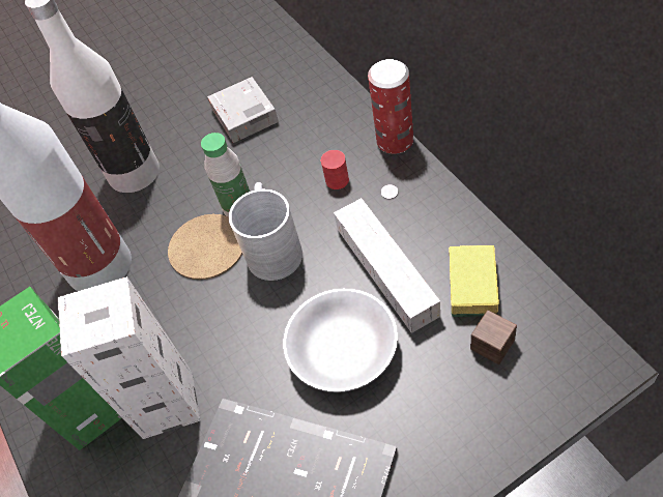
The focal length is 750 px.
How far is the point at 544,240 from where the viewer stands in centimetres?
139.3

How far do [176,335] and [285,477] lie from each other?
23.8 cm

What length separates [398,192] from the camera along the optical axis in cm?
101.7

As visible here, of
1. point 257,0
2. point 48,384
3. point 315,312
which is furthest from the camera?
point 257,0

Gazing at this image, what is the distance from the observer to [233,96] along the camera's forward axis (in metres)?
1.126

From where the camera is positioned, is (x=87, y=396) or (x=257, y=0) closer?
(x=87, y=396)

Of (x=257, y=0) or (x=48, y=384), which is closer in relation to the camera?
(x=48, y=384)

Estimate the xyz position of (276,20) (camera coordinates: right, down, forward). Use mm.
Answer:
(-92, -383, 1259)

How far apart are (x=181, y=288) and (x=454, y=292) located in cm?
35.1

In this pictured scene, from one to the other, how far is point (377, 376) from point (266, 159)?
39.4 centimetres

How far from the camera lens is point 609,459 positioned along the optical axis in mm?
1674

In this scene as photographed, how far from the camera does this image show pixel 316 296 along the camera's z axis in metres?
0.903

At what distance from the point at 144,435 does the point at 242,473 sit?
0.421 feet

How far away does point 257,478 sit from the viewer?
0.807m

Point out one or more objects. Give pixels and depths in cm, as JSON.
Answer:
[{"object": "box", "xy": [242, 109], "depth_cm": 110.8}, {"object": "coaster", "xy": [204, 247], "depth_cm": 100.3}, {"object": "block", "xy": [493, 337], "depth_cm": 83.3}, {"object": "sponge", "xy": [472, 281], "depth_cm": 88.8}]

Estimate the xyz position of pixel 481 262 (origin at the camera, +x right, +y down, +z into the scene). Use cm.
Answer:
(18.2, 1.7, 90.1)

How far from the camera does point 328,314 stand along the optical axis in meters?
0.912

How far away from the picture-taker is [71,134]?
45.97 inches
